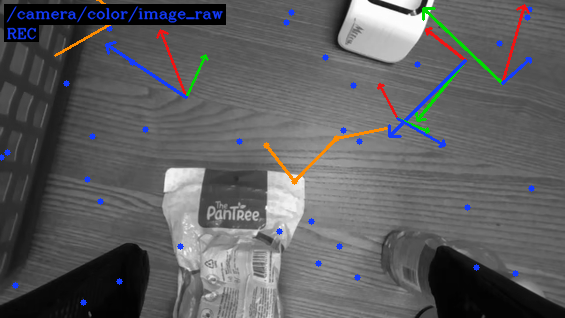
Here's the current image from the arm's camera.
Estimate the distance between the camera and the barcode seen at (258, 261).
26.9 centimeters
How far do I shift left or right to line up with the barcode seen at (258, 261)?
2.3 centimeters left
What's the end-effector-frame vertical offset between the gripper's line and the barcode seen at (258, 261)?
13.2 centimeters down
